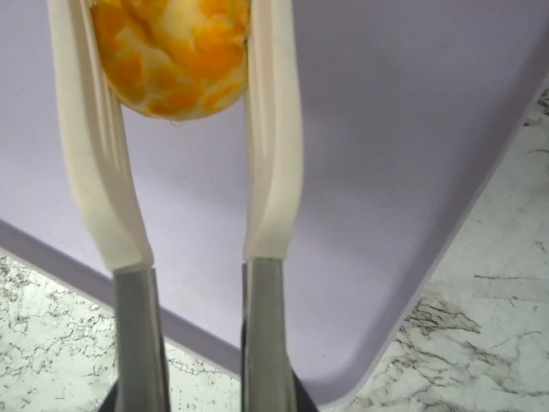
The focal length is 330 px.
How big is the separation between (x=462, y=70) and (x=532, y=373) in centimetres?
16.5

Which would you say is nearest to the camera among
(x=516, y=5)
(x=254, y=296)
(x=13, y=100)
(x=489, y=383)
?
(x=254, y=296)

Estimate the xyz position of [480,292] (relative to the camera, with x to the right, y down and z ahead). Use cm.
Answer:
(11.0, 4.3, 21.0)

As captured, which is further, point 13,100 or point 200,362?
point 200,362

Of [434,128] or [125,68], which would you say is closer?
[125,68]

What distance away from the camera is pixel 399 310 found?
0.636 ft

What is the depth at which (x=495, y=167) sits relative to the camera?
182mm

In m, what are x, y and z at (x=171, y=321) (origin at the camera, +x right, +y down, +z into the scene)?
(-0.059, 0.061, 0.183)

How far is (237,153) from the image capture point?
6.84 inches

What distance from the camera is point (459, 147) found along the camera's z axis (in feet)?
0.62

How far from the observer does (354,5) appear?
0.17 metres

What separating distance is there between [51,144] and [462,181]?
21.8cm

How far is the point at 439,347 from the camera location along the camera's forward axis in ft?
0.70

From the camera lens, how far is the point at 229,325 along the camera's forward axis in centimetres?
19.0

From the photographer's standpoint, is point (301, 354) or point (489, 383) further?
point (489, 383)

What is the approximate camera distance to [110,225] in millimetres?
64

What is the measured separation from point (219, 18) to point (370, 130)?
0.381 feet

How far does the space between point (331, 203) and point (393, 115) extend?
0.171ft

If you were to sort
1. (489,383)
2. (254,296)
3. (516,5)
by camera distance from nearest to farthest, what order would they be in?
(254,296) → (516,5) → (489,383)

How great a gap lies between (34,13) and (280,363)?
0.625ft

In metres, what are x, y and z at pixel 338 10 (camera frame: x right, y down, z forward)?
(0.030, -0.092, 0.169)

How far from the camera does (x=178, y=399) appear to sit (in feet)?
0.65

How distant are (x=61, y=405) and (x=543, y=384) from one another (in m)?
0.28
